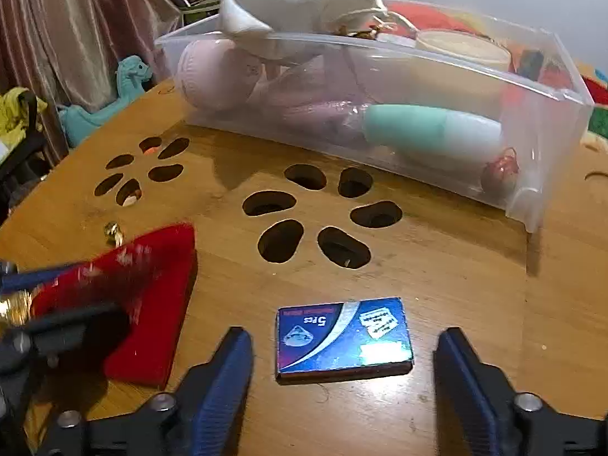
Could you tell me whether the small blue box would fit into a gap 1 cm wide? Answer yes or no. No
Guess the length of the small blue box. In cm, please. 5 cm
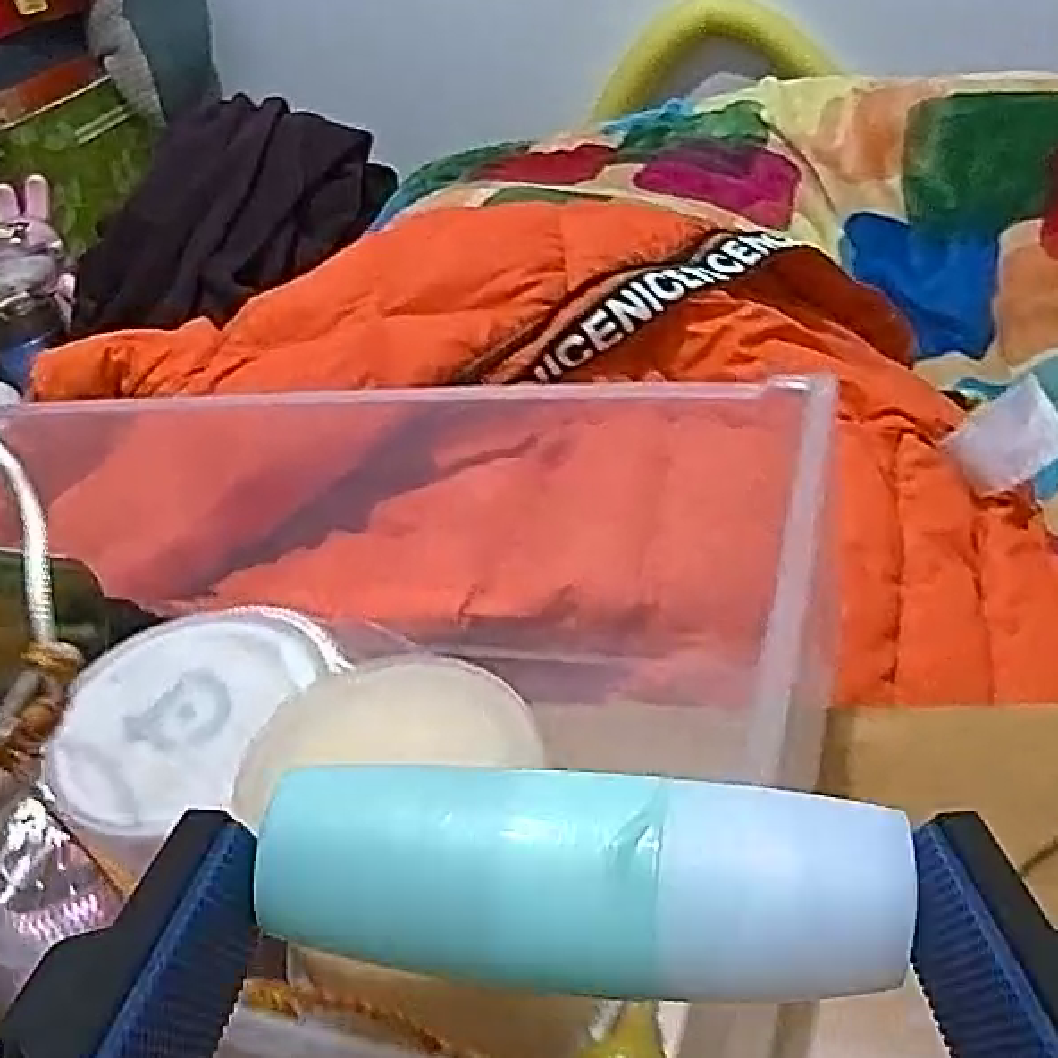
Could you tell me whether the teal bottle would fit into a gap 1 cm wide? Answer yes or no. No
